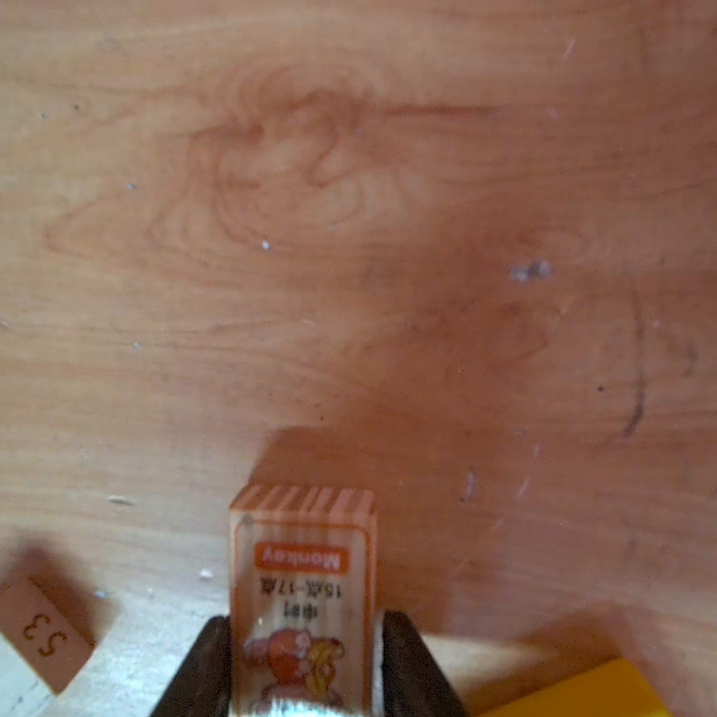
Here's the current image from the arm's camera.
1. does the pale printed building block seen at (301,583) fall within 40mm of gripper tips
Yes
